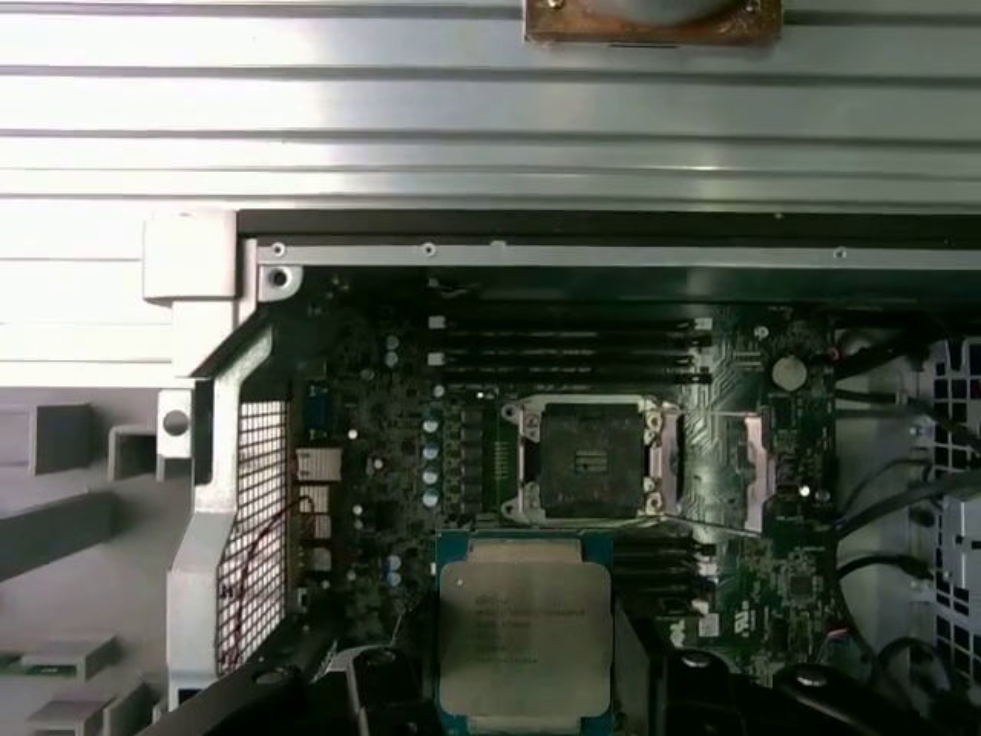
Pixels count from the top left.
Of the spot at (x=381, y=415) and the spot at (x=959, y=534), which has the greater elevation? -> spot at (x=959, y=534)
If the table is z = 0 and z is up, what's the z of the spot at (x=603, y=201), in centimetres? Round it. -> 0
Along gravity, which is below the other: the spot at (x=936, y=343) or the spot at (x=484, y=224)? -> spot at (x=936, y=343)
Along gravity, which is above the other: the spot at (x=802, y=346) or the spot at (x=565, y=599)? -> spot at (x=565, y=599)
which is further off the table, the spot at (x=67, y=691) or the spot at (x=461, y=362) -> spot at (x=461, y=362)
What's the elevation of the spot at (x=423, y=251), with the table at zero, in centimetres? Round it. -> 17
